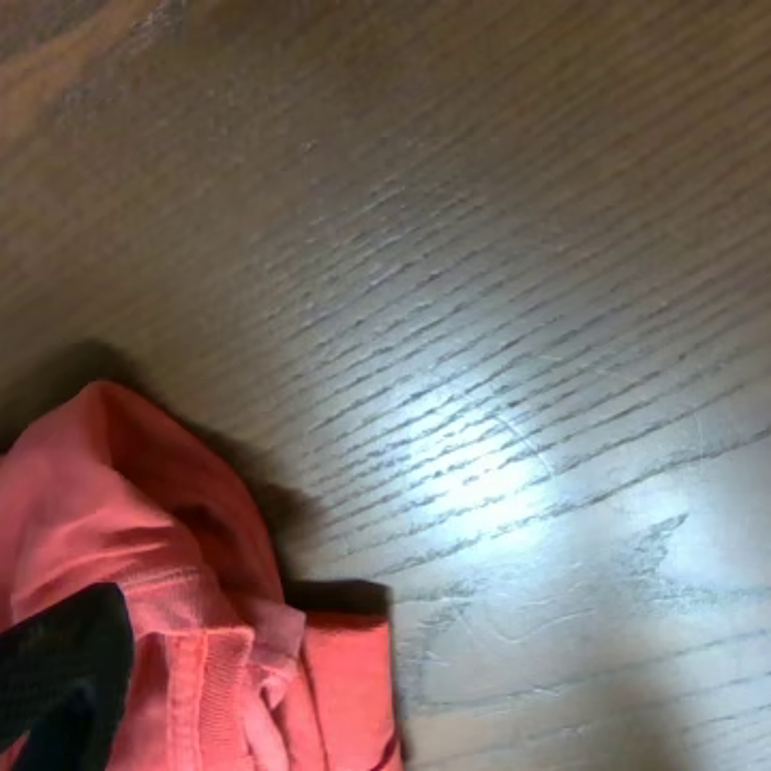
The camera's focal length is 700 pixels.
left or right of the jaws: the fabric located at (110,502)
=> It's left for the fabric located at (110,502).
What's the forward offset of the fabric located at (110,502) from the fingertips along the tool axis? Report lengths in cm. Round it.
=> Estimated 8 cm.
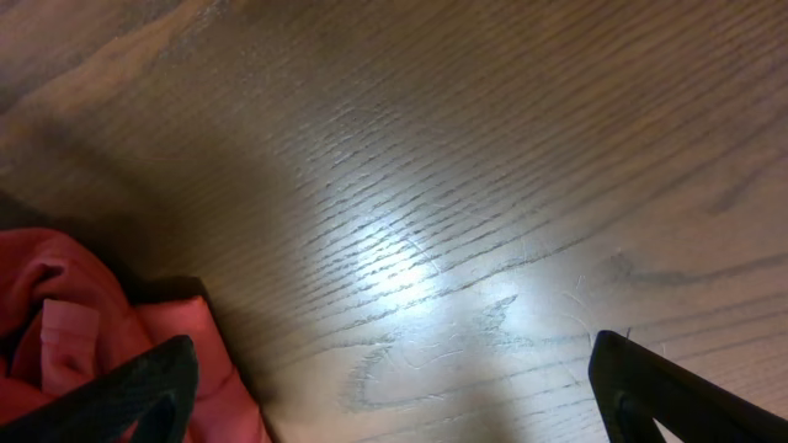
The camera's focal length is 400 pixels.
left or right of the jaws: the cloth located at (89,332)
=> It's left for the cloth located at (89,332).
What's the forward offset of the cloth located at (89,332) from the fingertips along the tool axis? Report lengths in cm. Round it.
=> Estimated 8 cm.
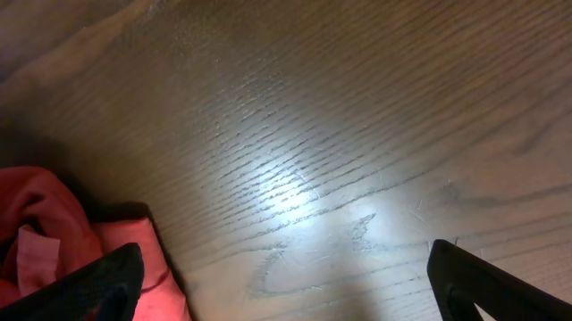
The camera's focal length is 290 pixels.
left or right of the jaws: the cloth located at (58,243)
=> It's left for the cloth located at (58,243).
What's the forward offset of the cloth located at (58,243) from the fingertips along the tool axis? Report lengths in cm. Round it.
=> Estimated 8 cm.
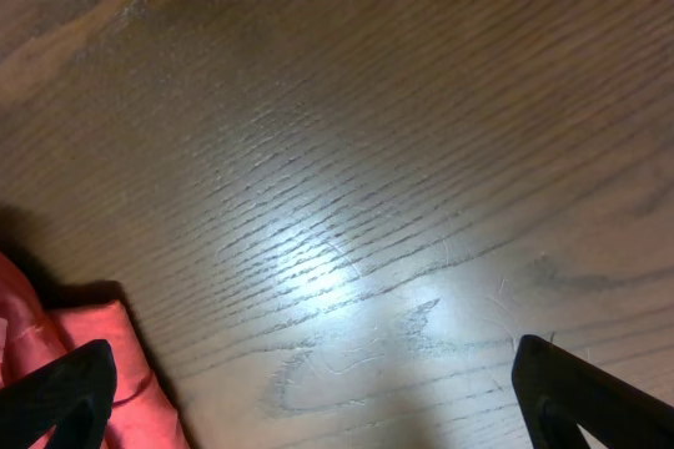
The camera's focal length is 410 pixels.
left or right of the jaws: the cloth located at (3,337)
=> It's left for the cloth located at (3,337).
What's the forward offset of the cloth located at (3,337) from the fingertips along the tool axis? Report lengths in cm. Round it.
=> Estimated 8 cm.
